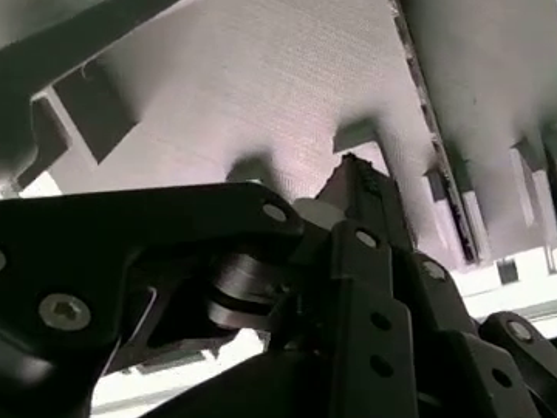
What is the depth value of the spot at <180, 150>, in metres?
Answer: 0.250 m.
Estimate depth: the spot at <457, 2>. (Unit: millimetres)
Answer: 211 mm.
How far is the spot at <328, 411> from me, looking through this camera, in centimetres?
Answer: 7.5 cm.
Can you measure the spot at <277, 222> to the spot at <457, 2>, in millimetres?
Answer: 136 mm.
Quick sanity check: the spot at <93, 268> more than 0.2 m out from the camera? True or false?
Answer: False.
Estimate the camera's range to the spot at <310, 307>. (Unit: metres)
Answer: 0.110 m.
